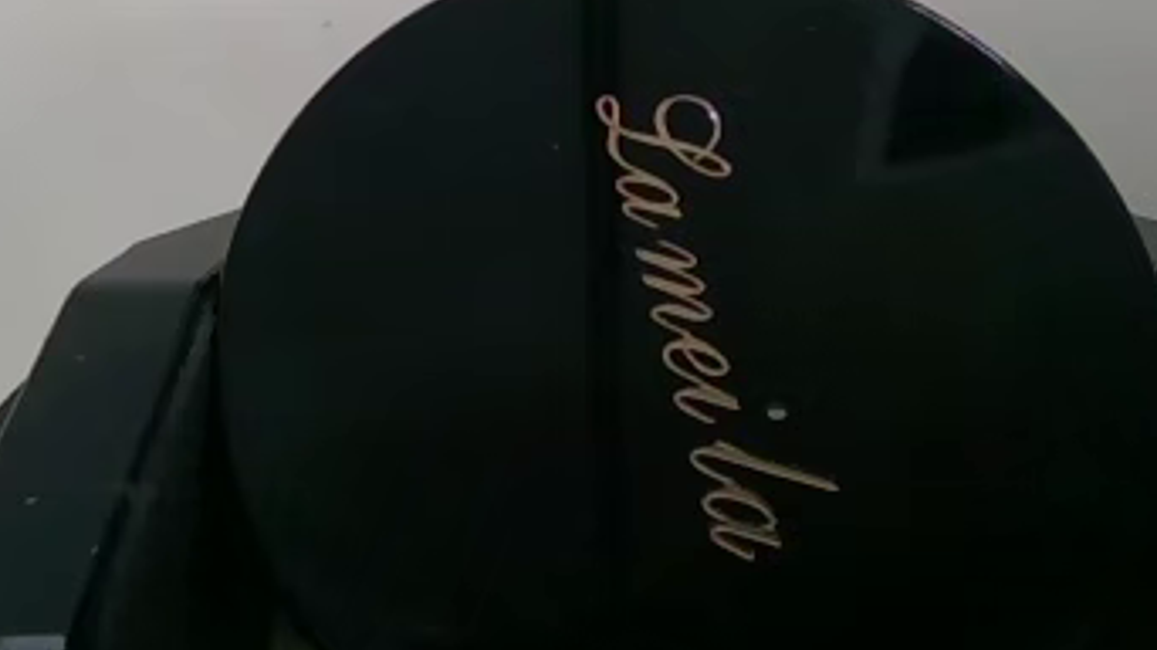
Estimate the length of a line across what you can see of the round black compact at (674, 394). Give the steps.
Actual size ≈ 5.0 cm
Endpoints: (258, 533), (1137, 240)
Size in pixels = √((1137 - 258)² + (533 - 240)²) = 927 px
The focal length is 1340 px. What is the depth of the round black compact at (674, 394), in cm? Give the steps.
Distance from the camera = focal length · actual size / size in pixels = 1340 · 5.0 / 927 = 7.2 cm
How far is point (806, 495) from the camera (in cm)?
6.7
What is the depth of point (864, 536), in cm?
6.6
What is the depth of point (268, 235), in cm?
7.4
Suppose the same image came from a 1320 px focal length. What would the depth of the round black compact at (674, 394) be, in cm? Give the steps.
Distance from the camera = focal length · actual size / size in pixels = 1320 · 5.0 / 927 = 7.1 cm
